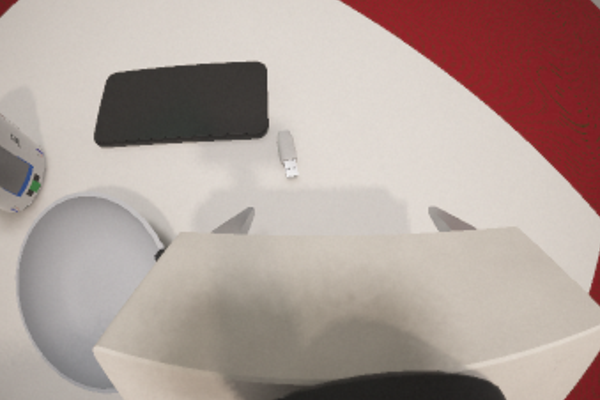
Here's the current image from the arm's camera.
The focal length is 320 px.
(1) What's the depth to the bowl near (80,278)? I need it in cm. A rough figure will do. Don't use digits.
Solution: seventeen centimetres
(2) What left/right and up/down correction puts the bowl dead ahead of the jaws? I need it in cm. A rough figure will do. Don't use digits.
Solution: eighteen centimetres left / six centimetres down
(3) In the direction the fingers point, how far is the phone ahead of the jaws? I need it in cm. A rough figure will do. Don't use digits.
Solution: eight centimetres
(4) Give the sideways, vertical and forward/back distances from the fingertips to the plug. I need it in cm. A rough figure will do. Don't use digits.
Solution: three centimetres left / one centimetre up / seven centimetres forward
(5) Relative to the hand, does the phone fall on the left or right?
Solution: left
